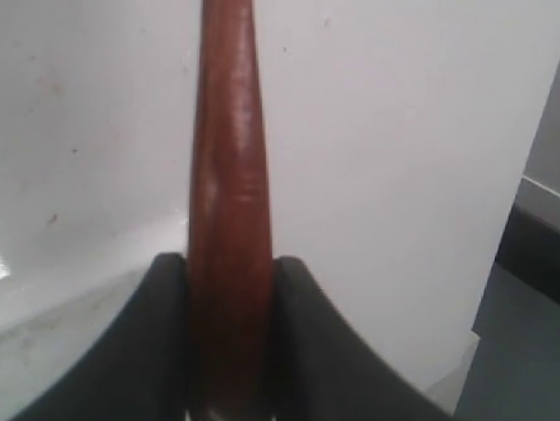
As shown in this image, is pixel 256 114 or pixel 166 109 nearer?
pixel 256 114

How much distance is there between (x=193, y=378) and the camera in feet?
0.263

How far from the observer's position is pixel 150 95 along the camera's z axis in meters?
0.263

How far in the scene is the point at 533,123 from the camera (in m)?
0.520

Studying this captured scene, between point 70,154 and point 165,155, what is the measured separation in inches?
1.85

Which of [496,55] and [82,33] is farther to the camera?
[496,55]

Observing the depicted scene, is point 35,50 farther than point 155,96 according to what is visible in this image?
No

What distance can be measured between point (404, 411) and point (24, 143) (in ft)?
0.657

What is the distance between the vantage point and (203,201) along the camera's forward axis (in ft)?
0.352

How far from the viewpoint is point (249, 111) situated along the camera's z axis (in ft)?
0.354

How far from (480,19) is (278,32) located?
0.171 metres

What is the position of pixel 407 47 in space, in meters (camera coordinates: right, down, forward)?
(0.074, -0.094, 0.367)

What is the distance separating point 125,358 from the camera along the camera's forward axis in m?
0.084

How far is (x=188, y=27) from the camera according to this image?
260 mm

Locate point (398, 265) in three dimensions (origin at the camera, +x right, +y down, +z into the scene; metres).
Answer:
(0.086, 0.040, 0.476)

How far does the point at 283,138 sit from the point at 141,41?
106 mm

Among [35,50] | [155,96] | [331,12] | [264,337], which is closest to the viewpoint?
[264,337]

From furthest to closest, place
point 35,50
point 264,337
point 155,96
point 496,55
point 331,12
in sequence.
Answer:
1. point 496,55
2. point 331,12
3. point 155,96
4. point 35,50
5. point 264,337

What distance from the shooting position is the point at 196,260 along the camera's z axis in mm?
108

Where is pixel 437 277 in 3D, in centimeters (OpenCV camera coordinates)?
(12.6, 5.3, 52.8)

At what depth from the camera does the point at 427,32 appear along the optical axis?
37.3 cm

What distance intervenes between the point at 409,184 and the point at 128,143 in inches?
9.03

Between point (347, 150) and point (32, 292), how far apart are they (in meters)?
0.193
